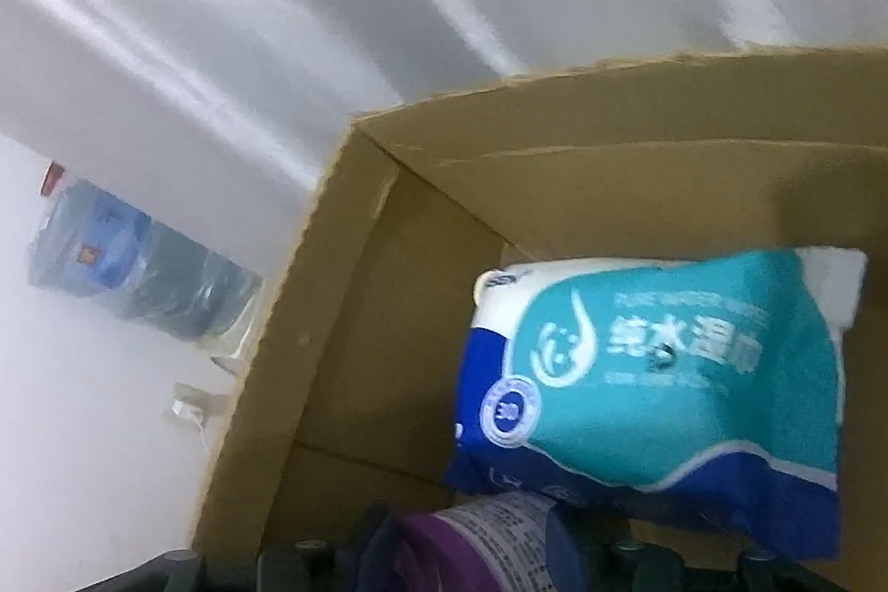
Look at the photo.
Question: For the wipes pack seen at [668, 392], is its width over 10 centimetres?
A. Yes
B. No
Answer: B

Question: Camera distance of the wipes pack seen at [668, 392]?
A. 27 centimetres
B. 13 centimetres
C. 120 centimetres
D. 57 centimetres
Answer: B

